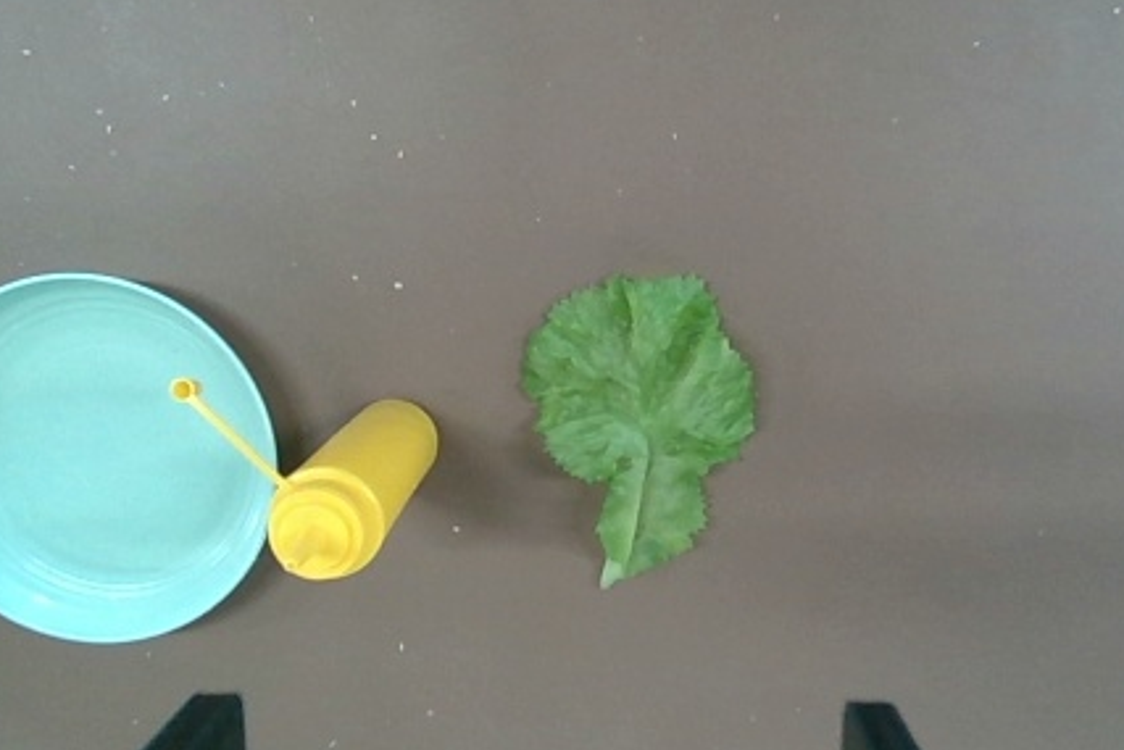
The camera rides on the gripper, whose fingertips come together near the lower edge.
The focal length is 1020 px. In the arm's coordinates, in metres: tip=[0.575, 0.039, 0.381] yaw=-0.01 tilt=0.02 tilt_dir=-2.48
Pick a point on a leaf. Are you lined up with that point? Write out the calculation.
Leaf: pixel (633, 375)
Going straight down, the gripper lands at: (601, 378)
Error right in the picture ≈ 0.017 m
Error up in the picture ≈ 0.001 m
Picture right, in the arm's axes = (cos(yaw), sin(yaw)) = (cos(-0.01), sin(-0.01)) = (1.000, -0.010)
Picture up, in the arm's axes = (-sin(yaw), cos(yaw)) = (0.010, 1.000)
Move = error right × picture right + error up × picture up = 0.017 × (1.000, -0.010) + 0.001 × (0.010, 1.000) = (0.017, 0.001) m
Target = tip + move = (0.575, 0.039) + (0.017, 0.001) = (0.592, 0.040) m
Distance to move = √(0.017² + 0.001²) = 0.017 m
Lined up (within 0.02 m)? 0.017 < 0.02, so yes
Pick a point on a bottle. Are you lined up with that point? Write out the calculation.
Bottle: pixel (335, 509)
Going straight down, the gripper lands at: (601, 378)
Error right in the picture ≈ -0.102 m
Error up in the picture ≈ -0.030 m
Picture right, in the arm's axes = (cos(yaw), sin(yaw)) = (cos(-0.01), sin(-0.01)) = (1.000, -0.010)
Picture up, in the arm's axes = (-sin(yaw), cos(yaw)) = (0.010, 1.000)
Move = error right × picture right + error up × picture up = -0.102 × (1.000, -0.010) + (-0.030) × (0.010, 1.000) = (-0.102, -0.029) m
Target = tip + move = (0.575, 0.039) + (-0.102, -0.029) = (0.473, 0.010) m
Distance to move = √((-0.102)² + (-0.029)²) = 0.106 m
Lined up (within 0.02 m)? 0.106 ≥ 0.02, so no
